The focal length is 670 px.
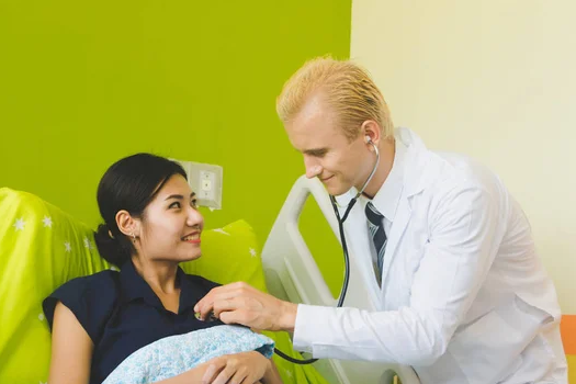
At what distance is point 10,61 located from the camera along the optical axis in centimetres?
185

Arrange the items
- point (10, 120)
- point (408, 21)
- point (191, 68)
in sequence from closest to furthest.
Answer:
point (10, 120) → point (191, 68) → point (408, 21)

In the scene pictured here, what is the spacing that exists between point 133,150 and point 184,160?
0.18m

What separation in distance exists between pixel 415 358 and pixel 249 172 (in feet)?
3.97

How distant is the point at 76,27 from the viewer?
1.99 metres

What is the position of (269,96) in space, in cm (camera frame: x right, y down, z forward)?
(-7, -36, 249)

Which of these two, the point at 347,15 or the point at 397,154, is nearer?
the point at 397,154

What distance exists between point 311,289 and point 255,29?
3.53 feet

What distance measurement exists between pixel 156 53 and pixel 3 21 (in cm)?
47

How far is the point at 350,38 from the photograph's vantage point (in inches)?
114

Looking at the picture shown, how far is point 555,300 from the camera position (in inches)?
60.2

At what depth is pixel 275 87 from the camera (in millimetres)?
2521

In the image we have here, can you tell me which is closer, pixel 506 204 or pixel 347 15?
pixel 506 204

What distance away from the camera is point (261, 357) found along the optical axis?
136 cm

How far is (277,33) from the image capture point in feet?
8.38

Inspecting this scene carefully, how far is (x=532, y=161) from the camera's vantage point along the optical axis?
7.02 ft

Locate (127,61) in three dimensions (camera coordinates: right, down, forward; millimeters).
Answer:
(-497, -403, 2083)

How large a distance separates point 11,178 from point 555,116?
5.32 feet

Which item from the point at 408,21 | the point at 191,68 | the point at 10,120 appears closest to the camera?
the point at 10,120

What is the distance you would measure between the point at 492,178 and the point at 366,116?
0.99ft

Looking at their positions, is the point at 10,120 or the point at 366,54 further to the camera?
the point at 366,54

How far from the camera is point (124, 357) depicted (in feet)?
4.40

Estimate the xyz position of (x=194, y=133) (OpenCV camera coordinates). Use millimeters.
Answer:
(-310, -195, 2226)
